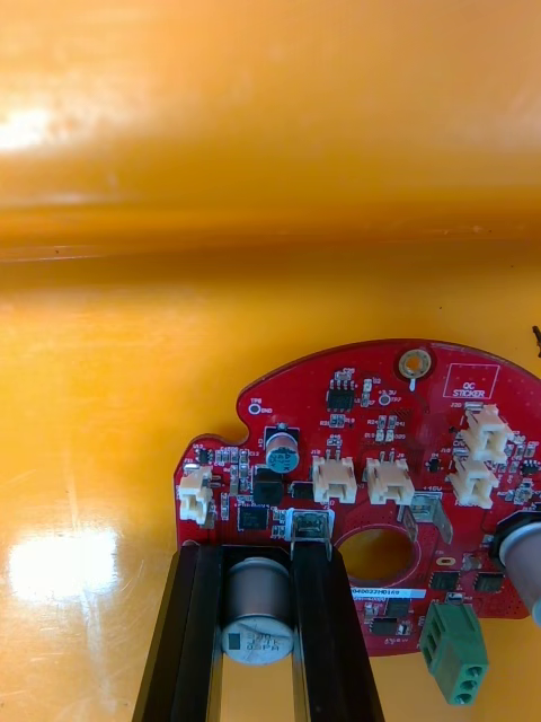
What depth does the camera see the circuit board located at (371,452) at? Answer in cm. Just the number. 9.6
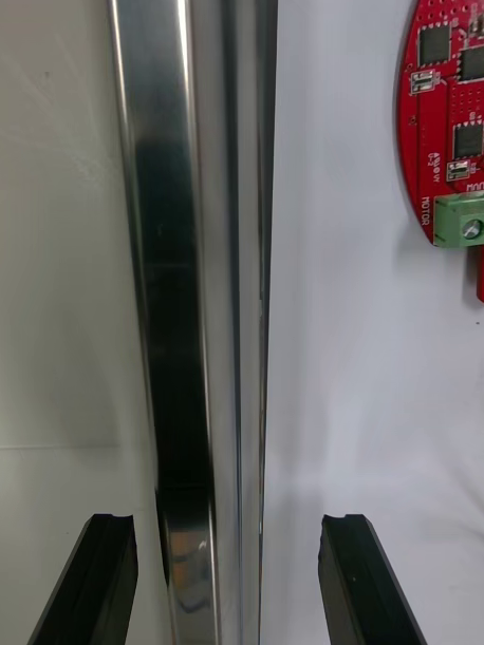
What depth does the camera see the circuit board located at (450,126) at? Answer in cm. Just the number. 8.4
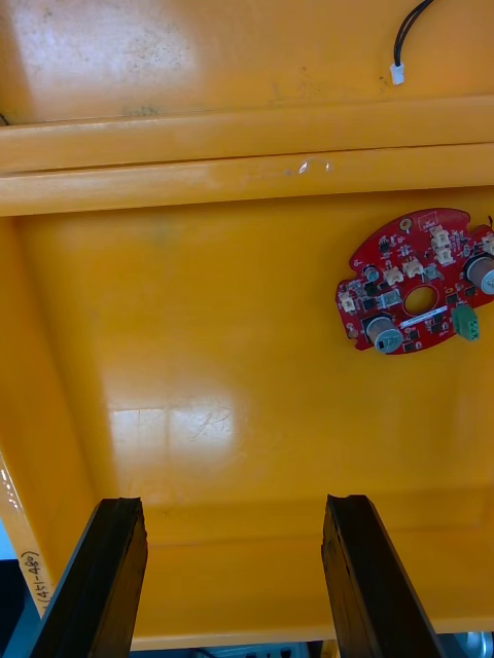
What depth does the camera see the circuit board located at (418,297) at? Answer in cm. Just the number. 23.3
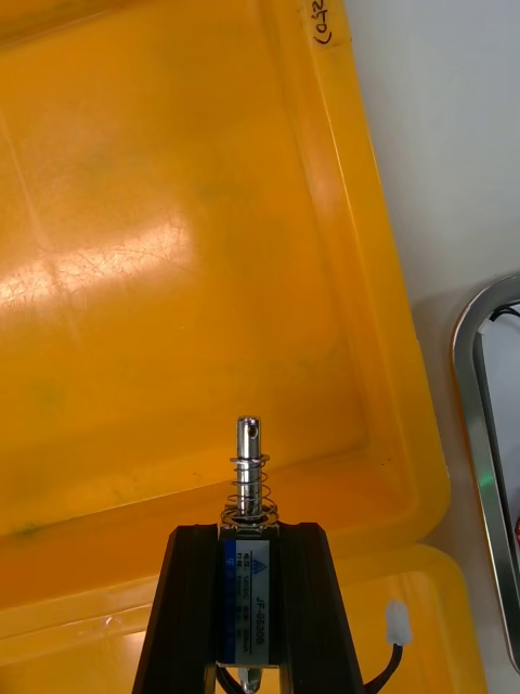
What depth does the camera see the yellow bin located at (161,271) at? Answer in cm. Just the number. 24.2
